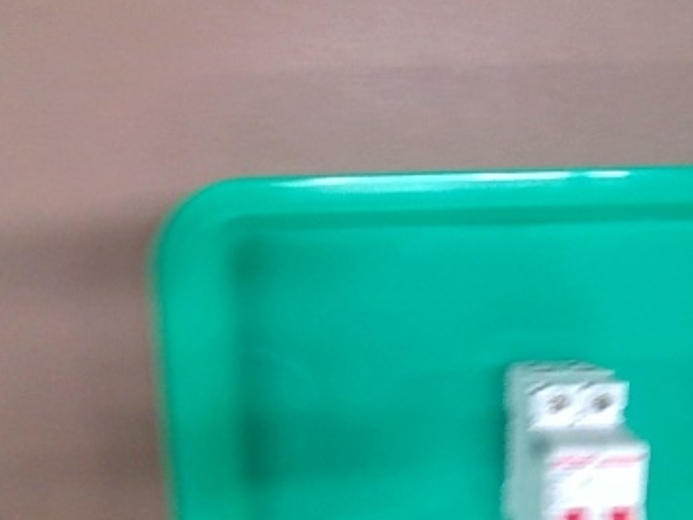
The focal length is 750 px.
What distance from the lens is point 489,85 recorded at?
311 millimetres

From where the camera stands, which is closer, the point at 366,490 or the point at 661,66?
the point at 661,66

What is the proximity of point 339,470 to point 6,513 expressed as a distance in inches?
6.08

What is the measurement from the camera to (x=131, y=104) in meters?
0.308

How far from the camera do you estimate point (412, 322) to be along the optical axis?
1.061 ft

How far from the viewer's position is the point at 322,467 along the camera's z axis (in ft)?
1.091

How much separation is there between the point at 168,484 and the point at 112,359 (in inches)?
2.48

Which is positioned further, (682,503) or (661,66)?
(682,503)

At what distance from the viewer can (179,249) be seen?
0.960ft

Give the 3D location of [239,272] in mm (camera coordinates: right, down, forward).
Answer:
(-45, 6, 318)

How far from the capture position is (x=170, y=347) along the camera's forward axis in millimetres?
300

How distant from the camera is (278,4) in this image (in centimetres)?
30.4

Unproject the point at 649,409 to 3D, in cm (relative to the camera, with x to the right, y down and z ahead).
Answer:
(13.8, 6.8, 33.2)

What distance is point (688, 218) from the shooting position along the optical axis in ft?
1.042

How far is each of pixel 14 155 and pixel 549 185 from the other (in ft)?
0.711

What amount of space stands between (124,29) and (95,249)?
9.0 centimetres

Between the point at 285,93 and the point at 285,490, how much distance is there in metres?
0.174

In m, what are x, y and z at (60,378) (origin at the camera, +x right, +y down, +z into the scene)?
(-0.126, 0.052, 0.324)

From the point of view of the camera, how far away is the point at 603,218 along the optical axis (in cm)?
31.7

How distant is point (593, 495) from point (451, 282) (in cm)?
10.5

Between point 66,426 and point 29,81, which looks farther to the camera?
point 66,426
